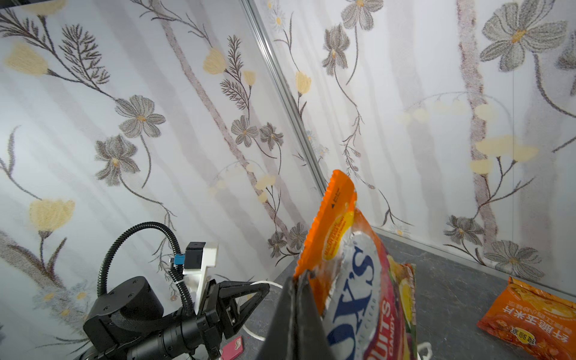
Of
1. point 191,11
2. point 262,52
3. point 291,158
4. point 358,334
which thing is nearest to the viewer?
point 358,334

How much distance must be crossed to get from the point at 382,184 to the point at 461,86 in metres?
0.347

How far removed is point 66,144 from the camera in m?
0.479

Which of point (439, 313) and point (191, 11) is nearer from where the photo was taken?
point (439, 313)

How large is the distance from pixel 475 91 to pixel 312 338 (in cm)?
52.0

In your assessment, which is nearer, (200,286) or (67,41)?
(200,286)

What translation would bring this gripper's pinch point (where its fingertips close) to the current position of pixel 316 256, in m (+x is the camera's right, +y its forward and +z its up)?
(0.011, 0.002, 0.013)

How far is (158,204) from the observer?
0.595 m

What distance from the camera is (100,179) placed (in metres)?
0.517

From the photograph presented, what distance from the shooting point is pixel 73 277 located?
1.663 ft

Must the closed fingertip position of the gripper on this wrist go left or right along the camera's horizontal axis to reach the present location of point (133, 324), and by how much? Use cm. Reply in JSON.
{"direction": "left", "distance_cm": 21.5}

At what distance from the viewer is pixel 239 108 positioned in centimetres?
70.5

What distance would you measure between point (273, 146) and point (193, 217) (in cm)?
36.3

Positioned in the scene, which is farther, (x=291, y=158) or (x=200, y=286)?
(x=291, y=158)

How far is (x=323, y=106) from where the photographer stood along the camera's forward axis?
70.2 cm

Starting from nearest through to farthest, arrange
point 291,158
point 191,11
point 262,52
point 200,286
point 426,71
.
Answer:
1. point 200,286
2. point 426,71
3. point 191,11
4. point 262,52
5. point 291,158

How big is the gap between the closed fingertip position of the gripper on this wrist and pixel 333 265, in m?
0.023

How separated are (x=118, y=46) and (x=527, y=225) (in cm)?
104.2

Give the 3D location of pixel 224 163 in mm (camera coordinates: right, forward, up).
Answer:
(-242, 693, 31)

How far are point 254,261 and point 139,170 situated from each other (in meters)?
0.485

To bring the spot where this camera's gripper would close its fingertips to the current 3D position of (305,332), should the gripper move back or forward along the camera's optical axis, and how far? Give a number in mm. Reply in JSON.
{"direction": "back", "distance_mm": 29}

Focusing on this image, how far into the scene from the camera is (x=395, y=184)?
65.1 cm

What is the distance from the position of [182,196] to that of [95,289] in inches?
11.51

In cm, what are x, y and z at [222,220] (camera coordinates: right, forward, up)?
(-25.5, 70.7, -15.5)

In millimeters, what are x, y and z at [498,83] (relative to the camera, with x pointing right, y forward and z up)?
(368, 368, 152)

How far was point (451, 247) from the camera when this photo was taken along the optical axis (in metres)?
0.611

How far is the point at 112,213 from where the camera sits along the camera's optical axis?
1.761 feet
